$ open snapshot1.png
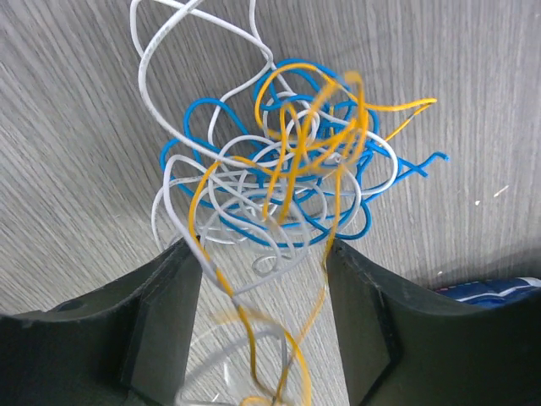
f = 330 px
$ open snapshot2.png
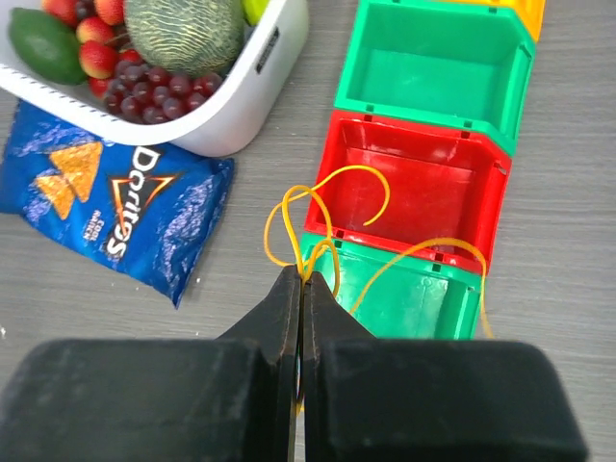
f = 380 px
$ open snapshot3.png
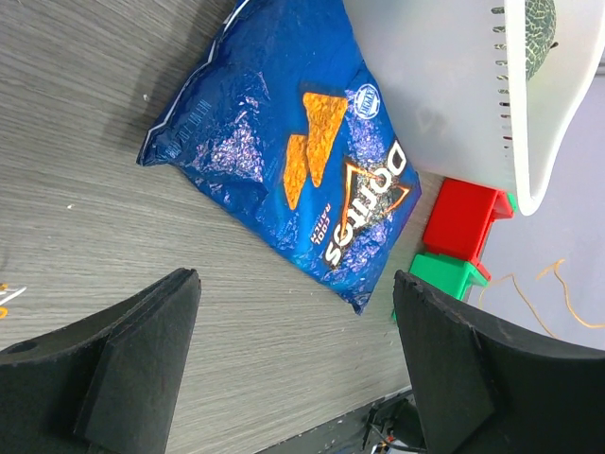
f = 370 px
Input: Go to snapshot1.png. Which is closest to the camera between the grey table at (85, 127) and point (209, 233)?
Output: grey table at (85, 127)
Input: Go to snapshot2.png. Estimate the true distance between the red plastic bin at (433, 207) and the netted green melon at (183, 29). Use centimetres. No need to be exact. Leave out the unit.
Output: 31
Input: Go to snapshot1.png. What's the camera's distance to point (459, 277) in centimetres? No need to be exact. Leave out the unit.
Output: 24
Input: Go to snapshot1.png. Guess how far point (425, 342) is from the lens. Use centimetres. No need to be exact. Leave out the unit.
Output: 6
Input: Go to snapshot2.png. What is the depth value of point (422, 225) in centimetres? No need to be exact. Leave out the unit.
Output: 40
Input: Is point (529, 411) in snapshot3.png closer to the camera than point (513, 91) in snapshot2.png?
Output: yep
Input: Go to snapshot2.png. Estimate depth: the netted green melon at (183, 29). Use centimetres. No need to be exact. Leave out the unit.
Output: 36
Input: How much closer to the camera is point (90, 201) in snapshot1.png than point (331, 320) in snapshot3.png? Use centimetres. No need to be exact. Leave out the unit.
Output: 27
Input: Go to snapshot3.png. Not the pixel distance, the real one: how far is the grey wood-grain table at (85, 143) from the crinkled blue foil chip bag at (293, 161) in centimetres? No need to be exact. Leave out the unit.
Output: 13
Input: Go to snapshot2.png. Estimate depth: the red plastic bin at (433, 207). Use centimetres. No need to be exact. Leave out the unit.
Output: 40
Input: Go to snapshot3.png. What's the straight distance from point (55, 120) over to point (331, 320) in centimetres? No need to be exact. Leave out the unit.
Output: 32
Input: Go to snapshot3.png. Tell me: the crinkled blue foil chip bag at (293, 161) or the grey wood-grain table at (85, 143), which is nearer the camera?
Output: grey wood-grain table
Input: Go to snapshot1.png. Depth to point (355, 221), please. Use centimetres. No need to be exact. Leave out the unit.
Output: 19
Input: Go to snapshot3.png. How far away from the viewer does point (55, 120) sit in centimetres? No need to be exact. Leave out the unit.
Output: 18
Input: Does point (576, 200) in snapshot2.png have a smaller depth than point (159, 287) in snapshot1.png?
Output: nope
